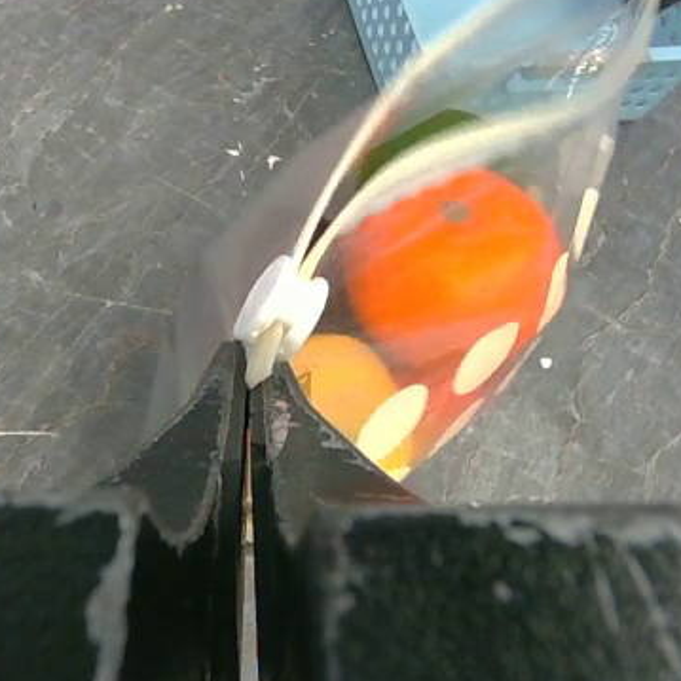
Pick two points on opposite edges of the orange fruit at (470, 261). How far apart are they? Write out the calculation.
Real span ≈ 7.6 cm
Opposite edges: (374, 341), (540, 205)
Apparent span = √((540 - 374)² + (341 - 205)²) = 215 px
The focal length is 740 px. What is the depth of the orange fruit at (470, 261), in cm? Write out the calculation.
Distance = focal length × real span / apparent span = 740 × 7.6 / 215 = 26.2 cm
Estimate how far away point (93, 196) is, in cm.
43.7
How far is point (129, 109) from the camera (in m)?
0.47
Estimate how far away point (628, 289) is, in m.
0.46
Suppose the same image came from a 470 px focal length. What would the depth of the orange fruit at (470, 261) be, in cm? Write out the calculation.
Distance = focal length × real span / apparent span = 470 × 7.6 / 215 = 16.6 cm
